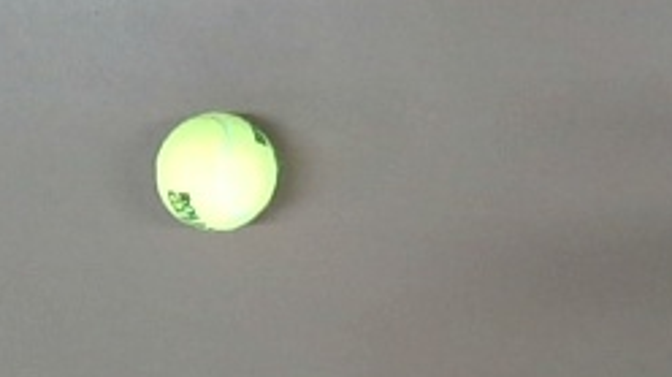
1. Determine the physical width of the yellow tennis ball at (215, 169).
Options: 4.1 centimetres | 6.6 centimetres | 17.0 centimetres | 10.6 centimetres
6.6 centimetres
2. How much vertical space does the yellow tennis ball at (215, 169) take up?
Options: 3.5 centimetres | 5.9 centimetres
5.9 centimetres
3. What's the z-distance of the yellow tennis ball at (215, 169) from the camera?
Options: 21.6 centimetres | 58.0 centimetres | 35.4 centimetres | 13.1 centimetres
58.0 centimetres
